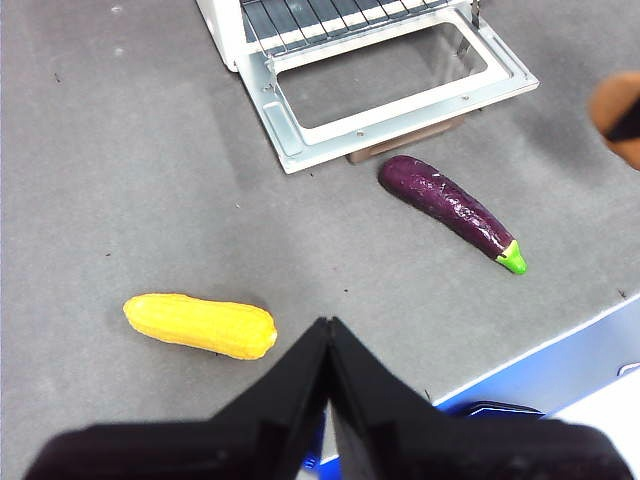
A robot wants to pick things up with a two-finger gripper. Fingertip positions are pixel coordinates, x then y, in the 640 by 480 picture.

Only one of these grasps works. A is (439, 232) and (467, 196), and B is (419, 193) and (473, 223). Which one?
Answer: A

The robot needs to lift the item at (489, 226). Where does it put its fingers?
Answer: [[420, 233], [477, 189]]

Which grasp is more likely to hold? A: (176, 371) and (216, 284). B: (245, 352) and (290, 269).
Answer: A

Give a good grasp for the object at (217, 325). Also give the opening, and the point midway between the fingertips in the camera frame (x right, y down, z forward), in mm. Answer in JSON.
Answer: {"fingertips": [[190, 362], [211, 294]], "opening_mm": 62, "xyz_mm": [-111, 76, 403]}

